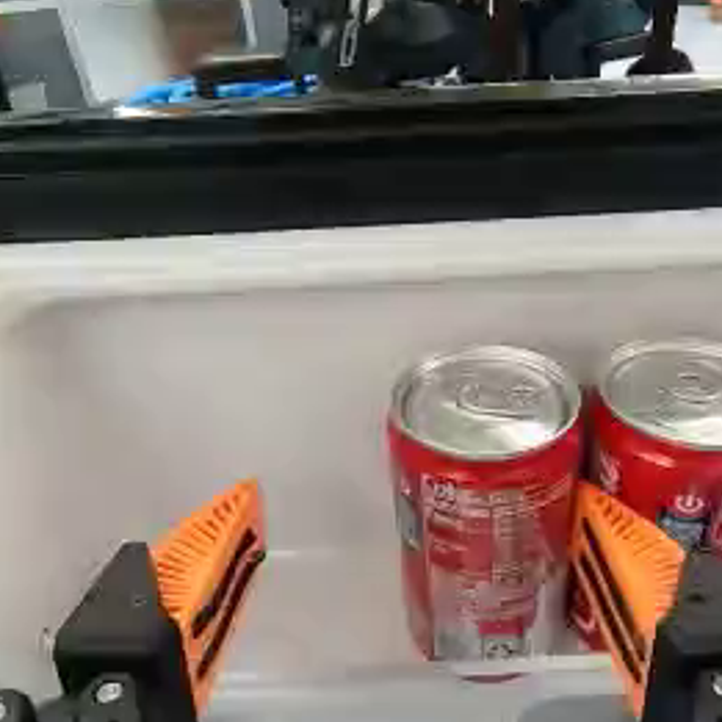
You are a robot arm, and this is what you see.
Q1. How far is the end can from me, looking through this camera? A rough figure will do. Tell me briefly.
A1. 178 millimeters, roughly.

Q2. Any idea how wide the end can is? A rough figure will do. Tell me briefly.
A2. About 50 millimeters, judging by the image.

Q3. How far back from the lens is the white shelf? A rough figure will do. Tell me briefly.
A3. Roughly 212 millimeters.

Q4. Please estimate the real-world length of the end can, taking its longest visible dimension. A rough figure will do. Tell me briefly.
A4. Maybe 99 millimeters.

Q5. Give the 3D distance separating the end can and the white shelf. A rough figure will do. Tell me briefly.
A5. Roughly 126 millimeters in a straight line.

